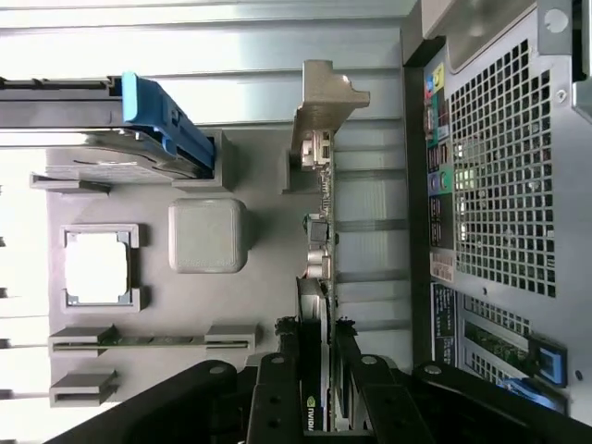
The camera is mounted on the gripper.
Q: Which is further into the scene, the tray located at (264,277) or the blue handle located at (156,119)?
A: The tray
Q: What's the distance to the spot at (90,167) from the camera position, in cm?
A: 18.2 cm
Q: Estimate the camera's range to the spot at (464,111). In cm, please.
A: 21.7 cm
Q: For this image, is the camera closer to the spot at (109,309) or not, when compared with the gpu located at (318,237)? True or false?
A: False
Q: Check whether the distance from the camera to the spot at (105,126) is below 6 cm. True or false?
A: False
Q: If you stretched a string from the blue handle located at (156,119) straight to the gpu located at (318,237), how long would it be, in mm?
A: 77 mm
